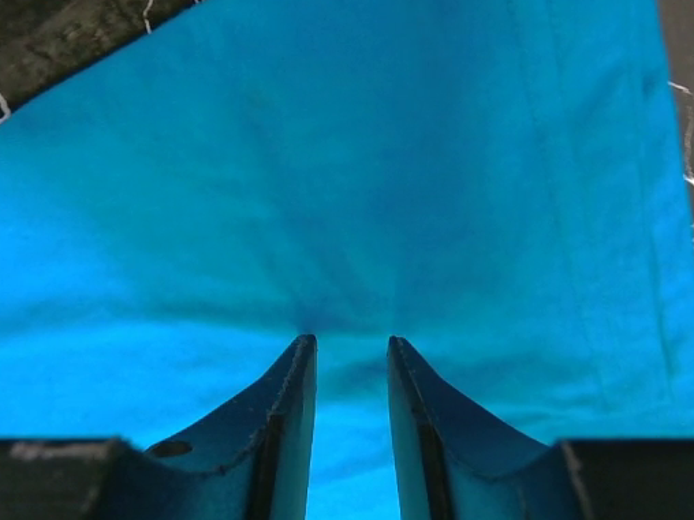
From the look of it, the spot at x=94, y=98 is 11.5 cm from the camera.
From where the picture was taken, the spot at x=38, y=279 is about 14.0 cm away.
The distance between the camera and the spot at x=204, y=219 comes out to 13.3 cm.
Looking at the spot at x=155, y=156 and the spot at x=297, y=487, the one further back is the spot at x=155, y=156.
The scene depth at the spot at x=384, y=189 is 13.0 cm.
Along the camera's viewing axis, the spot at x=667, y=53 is 11.4 cm out.
